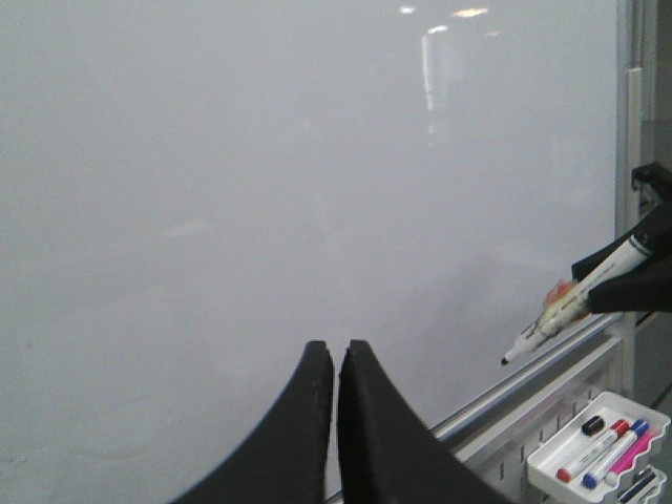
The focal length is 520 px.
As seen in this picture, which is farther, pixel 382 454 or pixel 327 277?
pixel 327 277

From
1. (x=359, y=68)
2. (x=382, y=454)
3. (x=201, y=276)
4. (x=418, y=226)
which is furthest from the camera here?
(x=418, y=226)

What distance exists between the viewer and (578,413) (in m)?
0.684

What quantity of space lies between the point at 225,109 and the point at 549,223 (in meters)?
0.393

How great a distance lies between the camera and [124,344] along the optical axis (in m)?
0.291

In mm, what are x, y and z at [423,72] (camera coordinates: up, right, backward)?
(125, 69, -411)

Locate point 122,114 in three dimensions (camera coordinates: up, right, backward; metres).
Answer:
(0.061, -0.113, -0.275)

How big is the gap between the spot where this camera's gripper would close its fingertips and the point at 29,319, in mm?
210

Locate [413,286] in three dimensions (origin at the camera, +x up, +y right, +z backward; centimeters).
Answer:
(-4.7, 6.4, -43.5)

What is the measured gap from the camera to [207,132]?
1.000 feet

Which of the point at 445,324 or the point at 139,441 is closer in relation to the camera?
the point at 139,441

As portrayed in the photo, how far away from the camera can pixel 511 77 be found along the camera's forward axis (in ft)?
1.581

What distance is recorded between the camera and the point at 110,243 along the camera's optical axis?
0.280 m

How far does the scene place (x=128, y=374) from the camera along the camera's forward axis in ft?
0.966

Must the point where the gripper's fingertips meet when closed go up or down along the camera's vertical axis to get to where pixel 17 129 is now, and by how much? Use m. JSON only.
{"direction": "up", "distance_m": 0.081}

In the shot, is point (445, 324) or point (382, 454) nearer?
point (382, 454)

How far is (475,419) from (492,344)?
0.251ft

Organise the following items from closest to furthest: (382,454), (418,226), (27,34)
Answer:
(382,454)
(27,34)
(418,226)

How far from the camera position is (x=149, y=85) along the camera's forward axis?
0.925ft

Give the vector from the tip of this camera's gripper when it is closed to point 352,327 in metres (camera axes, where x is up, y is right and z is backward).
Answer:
(-0.041, 0.012, -0.282)

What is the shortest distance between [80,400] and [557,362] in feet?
1.743

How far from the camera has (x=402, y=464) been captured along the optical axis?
0.069 m

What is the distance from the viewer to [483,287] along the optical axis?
0.500 m

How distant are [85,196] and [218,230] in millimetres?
77

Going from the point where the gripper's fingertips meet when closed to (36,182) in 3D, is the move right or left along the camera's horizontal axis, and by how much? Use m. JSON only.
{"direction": "left", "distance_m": 0.146}

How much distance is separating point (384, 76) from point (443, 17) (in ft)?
0.266

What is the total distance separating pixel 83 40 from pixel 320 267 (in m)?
0.200
